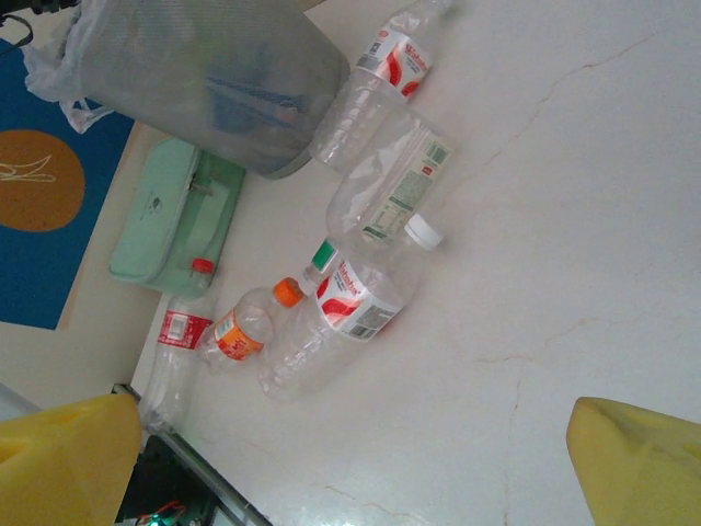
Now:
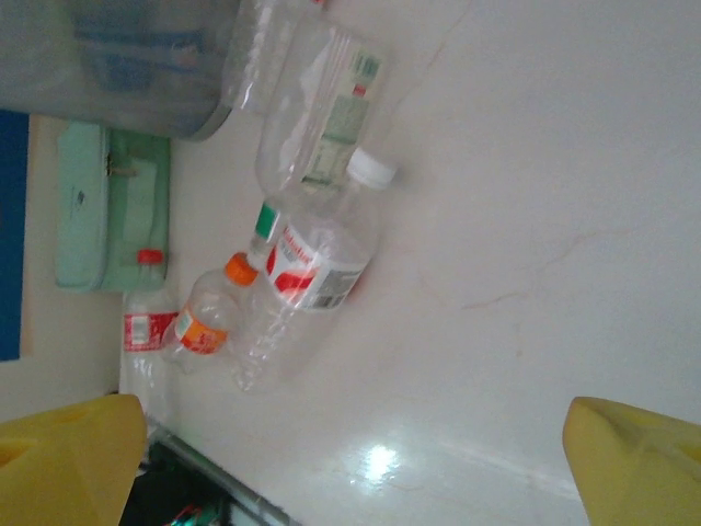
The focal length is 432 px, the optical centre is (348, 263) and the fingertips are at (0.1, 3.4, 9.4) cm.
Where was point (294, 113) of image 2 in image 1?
[371, 175]
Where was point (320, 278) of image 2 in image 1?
[362, 310]
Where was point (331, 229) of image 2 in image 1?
[380, 272]
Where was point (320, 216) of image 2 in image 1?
[371, 260]
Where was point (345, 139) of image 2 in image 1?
[406, 205]
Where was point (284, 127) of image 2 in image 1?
[360, 184]
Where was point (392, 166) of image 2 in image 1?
[440, 233]
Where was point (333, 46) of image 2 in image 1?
[415, 134]
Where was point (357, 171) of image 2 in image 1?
[413, 231]
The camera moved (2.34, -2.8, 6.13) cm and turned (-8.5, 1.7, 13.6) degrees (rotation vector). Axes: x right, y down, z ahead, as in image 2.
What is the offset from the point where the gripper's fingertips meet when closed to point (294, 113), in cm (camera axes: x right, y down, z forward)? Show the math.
Same point in image 1: (371, 175)
Lens distortion: small
Without the rotation = (371, 175) rotated by (8.5, -1.7, -13.6) degrees = (329, 105)
Disparity in x = 329 − 294 = 35 px
Pixels from centre = 329 − 348 = -19 px
Depth = (focal length × move right − pixels from centre × move ahead) ÷ disparity = (432 × 2.34 − (-19) × 6.13) ÷ 35 = (1010.88 − (-116.47)) ÷ 35 = 1127.35 ÷ 35 = 32.2 cm
Right of the camera = (x − centre x) × depth ÷ focal length = (294 − 348) × 32.2 ÷ 432 = -4.0 cm
Down from the camera = (y − centre y) × depth ÷ focal length = (113 − 263) × 32.2 ÷ 432 = -11.2 cm
From the fingertips = (right, down, depth) − fingertips = (-4.0, -11.2, 32.2) − (0.1, 3.4, 9.4) = (-4.1, -14.6, 22.8) cm
Is that point where the fingertips would close? no
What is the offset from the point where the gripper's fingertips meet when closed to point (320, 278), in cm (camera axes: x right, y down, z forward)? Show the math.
Same point in image 1: (362, 310)
Lens distortion: small
Without the rotation = (362, 310) rotated by (8.5, -1.7, -13.6) degrees = (352, 243)
Disparity in y = 243 − 278 = -35 px
Pixels from centre = 243 − 263 = -20 px
Depth = (focal length × move down − pixels from centre × move ahead) ÷ disparity = (432 × (-2.8) − (-20) × 6.13) ÷ (-35) = (-1209.6 − (-122.6)) ÷ (-35) = -1087 ÷ (-35) = 31.1 cm
Right of the camera = (x − centre x) × depth ÷ focal length = (320 − 348) × 31.1 ÷ 432 = -2.0 cm
Down from the camera = (y − centre y) × depth ÷ focal length = (278 − 263) × 31.1 ÷ 432 = 1.1 cm
From the fingertips = (right, down, depth) − fingertips = (-2.0, 1.1, 31.1) − (0.1, 3.4, 9.4) = (-2.1, -2.3, 21.7) cm
Is that point where the fingertips would close? no
